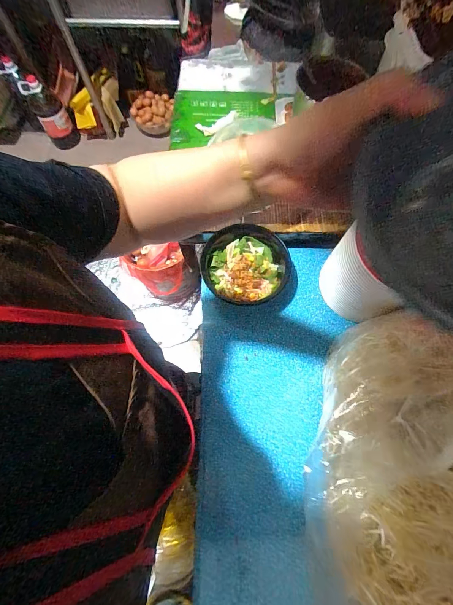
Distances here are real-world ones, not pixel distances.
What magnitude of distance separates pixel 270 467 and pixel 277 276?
33.2cm

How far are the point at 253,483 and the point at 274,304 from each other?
0.30 metres

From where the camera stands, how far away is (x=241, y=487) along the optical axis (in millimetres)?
447

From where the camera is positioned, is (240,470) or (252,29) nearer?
(240,470)

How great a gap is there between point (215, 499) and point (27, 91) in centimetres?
160.7

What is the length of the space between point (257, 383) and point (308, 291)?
0.20 m

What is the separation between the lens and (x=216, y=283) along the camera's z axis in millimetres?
540

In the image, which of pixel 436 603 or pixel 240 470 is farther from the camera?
pixel 240 470

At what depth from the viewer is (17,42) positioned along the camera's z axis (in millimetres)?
1096

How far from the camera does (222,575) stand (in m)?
0.41

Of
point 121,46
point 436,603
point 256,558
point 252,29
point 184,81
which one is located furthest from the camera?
point 121,46

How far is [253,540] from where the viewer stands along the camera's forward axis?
0.43 meters

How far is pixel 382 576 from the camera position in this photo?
0.29 meters

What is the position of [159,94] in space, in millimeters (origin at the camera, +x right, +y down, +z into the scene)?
(-345, -1061, 1449)

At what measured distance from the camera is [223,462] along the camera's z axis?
1.496ft

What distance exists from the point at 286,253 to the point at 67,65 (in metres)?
1.32

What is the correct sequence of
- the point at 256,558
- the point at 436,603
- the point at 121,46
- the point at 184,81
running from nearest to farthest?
the point at 436,603
the point at 256,558
the point at 184,81
the point at 121,46

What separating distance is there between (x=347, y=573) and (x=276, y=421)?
0.720ft

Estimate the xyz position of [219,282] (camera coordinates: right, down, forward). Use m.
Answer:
(-0.013, -0.039, 0.541)

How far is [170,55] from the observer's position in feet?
3.93

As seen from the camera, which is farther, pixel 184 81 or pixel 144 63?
pixel 144 63

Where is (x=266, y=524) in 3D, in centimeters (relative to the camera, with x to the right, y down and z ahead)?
(6.1, 33.9, 43.2)

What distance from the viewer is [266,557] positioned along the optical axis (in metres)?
0.42
